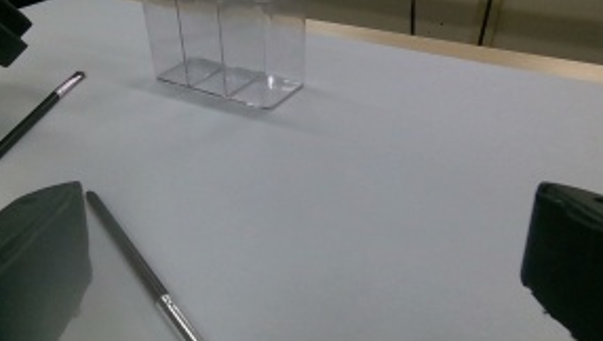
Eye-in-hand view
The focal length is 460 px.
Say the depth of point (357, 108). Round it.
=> about 36 cm
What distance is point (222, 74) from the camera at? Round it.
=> about 36 cm
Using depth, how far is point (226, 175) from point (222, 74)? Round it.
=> about 11 cm
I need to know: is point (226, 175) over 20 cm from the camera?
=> yes
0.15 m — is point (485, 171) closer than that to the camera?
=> no
